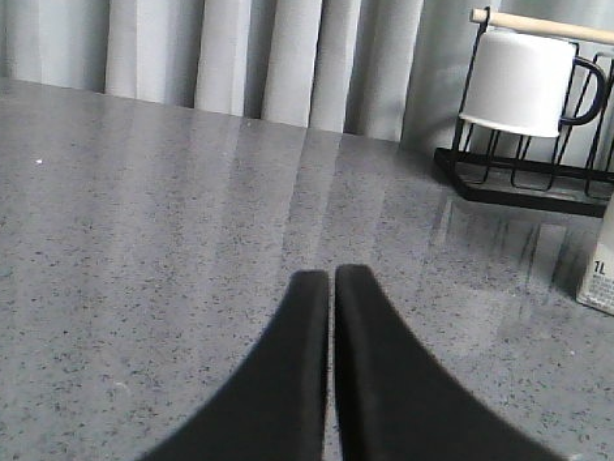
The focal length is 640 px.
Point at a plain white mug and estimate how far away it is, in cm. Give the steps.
Position in the image: (520, 73)
Edge pixels: (525, 135), (546, 38)
Size in pixels = √((546 - 525)² + (135 - 38)²) = 99 px
True size ≈ 9.0 cm
Depth = focal length · true size / size in pixels = 640 · 9.0 / 99 = 58.2 cm
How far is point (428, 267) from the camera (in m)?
0.470
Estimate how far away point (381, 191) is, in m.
0.613
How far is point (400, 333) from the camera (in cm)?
8.9
